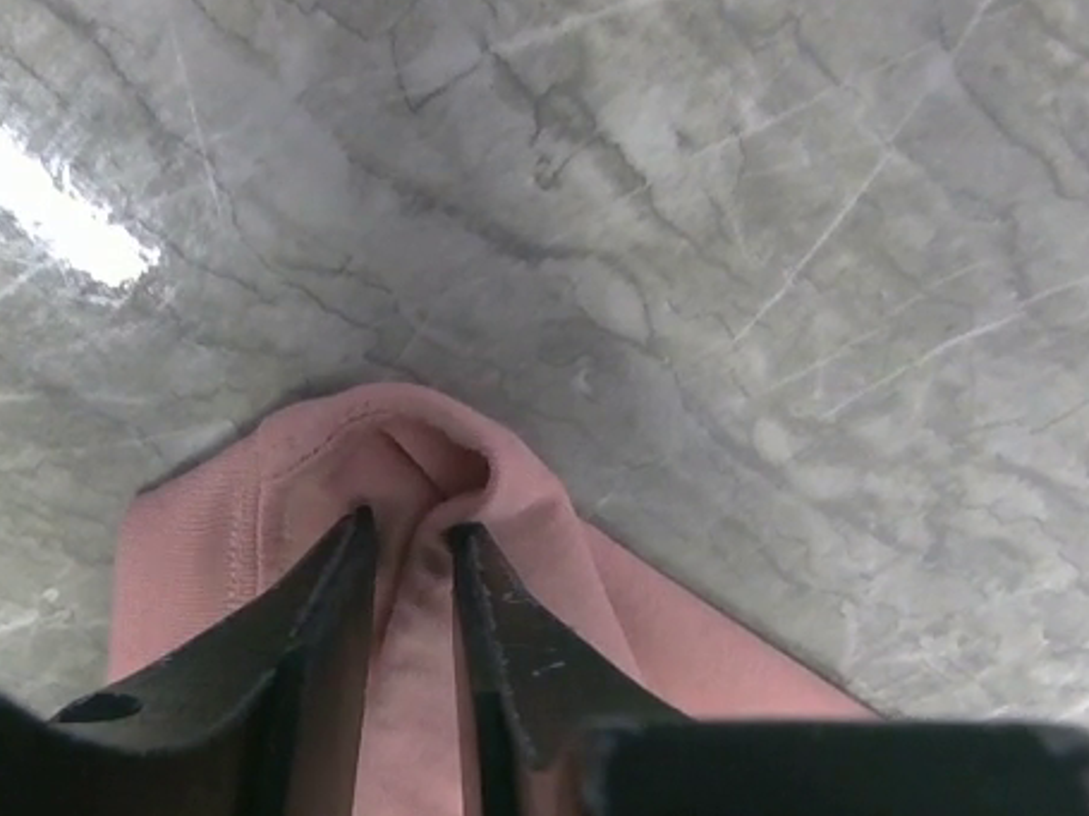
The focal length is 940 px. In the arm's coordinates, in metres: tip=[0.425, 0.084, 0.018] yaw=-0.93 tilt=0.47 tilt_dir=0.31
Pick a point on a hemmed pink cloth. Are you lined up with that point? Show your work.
Hemmed pink cloth: pixel (221, 530)
Going straight down, the gripper lands at: (409, 530)
Gap right in the picture ≈ -0.030 m
Gap up in the picture ≈ 0.001 m
Picture right, in the arm's axes = (cos(yaw), sin(yaw)) = (cos(-0.93), sin(-0.93)) = (0.598, -0.802)
Picture up, in the arm's axes = (-sin(yaw), cos(yaw)) = (0.802, 0.598)
Move = gap right * picture right + gap up * picture up = -0.030 * (0.598, -0.802) + 0.001 * (0.802, 0.598) = (-0.017, 0.025) m
Goal = tip + move = (0.425, 0.084) + (-0.017, 0.025) = (0.408, 0.109) m
Distance to move = sqrt((-0.017)^2 + 0.025^2) = 0.030 m
Lined up (within 0.02 m)? 0.030 >= 0.02, so no
